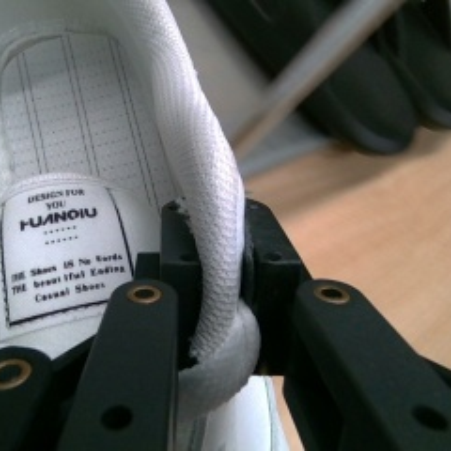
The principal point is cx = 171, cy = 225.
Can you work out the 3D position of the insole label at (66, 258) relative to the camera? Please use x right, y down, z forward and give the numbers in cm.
(-2.9, 0.9, 11.3)
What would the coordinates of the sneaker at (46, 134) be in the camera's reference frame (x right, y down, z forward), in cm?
(-4.7, -3.4, 15.2)
